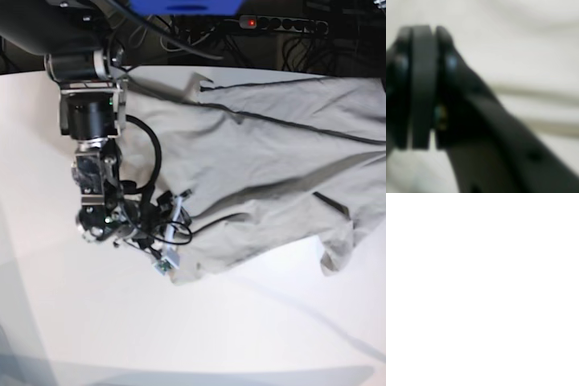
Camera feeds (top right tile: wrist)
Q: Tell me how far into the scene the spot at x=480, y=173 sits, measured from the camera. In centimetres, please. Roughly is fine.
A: 8 cm
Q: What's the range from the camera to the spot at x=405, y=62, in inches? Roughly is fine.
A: 4 in
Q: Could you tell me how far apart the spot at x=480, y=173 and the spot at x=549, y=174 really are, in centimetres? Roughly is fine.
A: 2 cm
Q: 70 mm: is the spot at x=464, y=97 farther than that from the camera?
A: Yes
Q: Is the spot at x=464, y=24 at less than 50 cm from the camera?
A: Yes
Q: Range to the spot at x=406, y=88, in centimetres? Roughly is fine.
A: 9 cm
